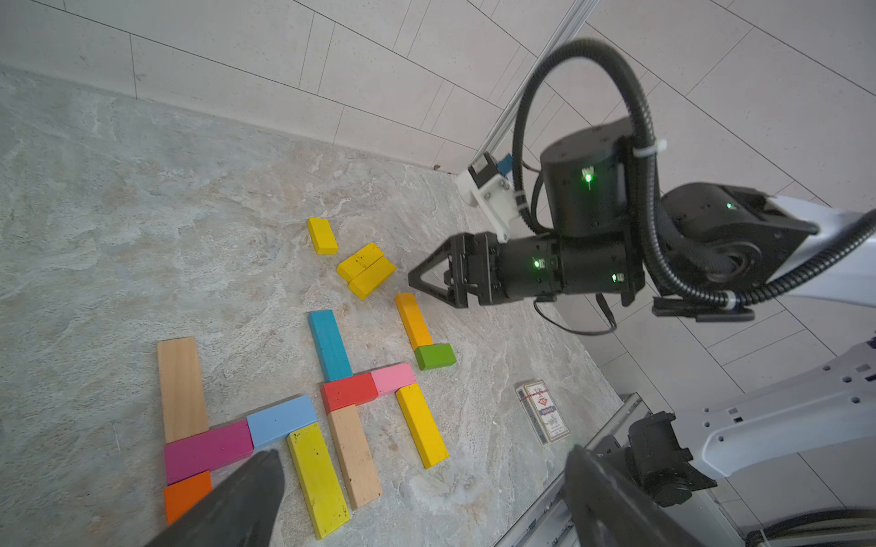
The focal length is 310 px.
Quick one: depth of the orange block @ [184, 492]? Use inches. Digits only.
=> 9.2
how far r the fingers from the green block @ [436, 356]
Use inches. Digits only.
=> 13.9
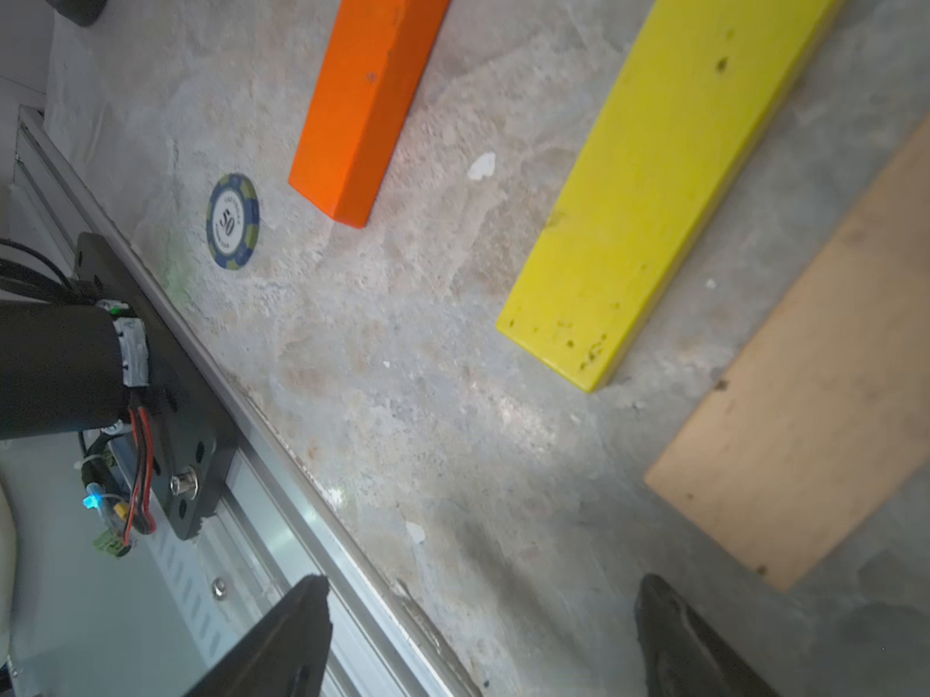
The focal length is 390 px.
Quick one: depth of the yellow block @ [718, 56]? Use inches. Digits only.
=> 2.9
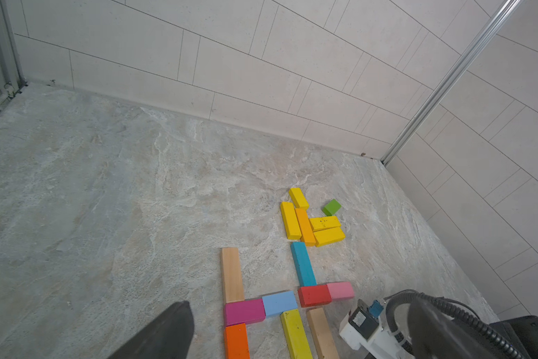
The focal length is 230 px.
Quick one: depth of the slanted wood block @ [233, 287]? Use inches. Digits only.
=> 14.3
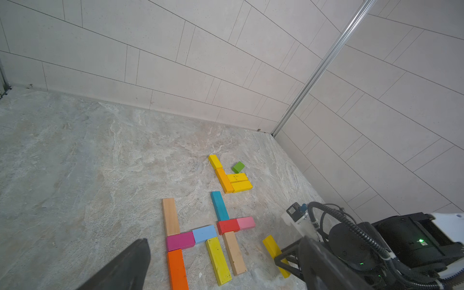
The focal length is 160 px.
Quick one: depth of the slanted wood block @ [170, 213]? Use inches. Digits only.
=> 14.9
